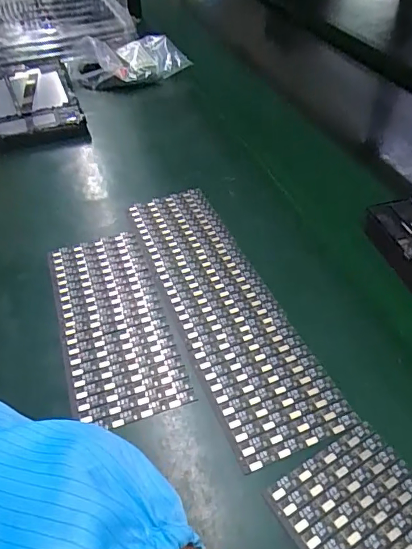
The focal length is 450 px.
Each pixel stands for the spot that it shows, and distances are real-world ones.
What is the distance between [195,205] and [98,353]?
0.194 meters

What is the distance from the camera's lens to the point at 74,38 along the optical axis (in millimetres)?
768

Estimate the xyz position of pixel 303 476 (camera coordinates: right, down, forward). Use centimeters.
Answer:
(5.8, 12.1, 27.0)

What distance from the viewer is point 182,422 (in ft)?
0.985

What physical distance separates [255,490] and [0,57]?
0.749m

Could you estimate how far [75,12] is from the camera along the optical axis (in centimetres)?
82.4

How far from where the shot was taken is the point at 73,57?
0.755 meters

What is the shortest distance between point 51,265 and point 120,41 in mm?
548

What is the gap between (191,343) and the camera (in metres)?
0.343

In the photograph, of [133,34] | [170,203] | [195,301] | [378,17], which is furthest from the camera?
[378,17]

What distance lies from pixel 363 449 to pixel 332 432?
0.021 meters

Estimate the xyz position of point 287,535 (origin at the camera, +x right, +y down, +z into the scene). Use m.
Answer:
(0.045, 0.145, 0.250)

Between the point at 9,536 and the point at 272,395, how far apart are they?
0.597 ft

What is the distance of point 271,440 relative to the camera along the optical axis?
28.7cm

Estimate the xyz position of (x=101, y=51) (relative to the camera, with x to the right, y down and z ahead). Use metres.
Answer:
(-0.151, -0.322, 0.664)

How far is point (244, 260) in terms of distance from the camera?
1.324 feet

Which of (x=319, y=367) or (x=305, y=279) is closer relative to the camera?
(x=319, y=367)

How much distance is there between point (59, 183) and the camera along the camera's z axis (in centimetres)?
52.6

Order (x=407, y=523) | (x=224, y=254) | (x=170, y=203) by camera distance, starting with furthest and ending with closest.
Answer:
(x=170, y=203), (x=224, y=254), (x=407, y=523)

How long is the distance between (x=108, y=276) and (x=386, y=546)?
0.920ft

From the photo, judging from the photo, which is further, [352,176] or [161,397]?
[352,176]

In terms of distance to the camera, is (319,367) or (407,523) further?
(319,367)

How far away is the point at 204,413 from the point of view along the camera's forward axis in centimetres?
30.5
